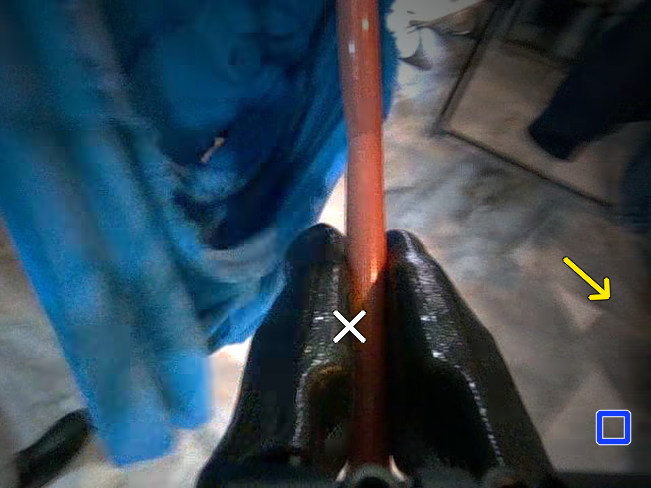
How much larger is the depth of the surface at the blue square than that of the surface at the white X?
78.5 cm
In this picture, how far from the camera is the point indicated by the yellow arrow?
101.9 cm
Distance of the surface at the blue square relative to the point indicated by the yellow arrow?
31.6 cm
